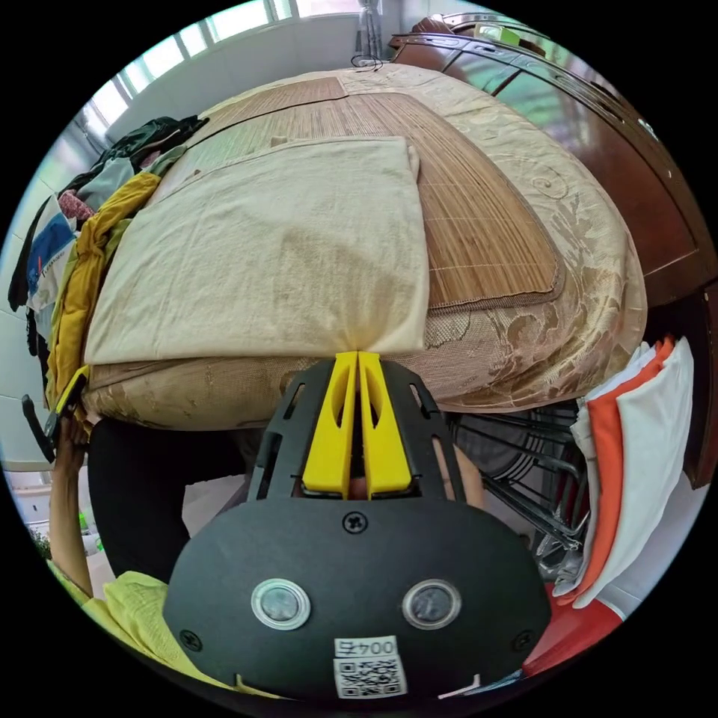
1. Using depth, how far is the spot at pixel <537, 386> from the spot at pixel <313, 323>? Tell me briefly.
They're about 30.7 cm apart.
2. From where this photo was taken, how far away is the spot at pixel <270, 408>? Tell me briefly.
23.8 cm or so.
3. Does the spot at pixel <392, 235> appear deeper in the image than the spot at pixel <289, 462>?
Yes.
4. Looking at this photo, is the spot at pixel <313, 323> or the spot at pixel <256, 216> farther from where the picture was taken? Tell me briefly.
The spot at pixel <256, 216> is more distant.
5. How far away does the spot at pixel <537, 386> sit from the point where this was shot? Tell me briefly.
22.9 cm or so.
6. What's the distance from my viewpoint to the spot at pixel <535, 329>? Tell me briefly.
About 20.0 cm from the camera.
